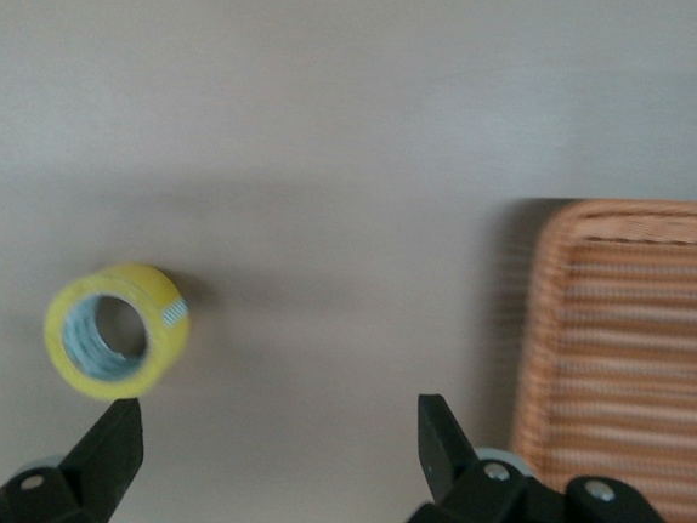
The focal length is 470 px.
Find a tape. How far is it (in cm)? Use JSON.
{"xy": [107, 374], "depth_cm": 40.3}
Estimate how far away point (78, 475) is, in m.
0.113
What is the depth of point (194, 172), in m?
0.403
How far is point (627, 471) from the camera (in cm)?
39.7
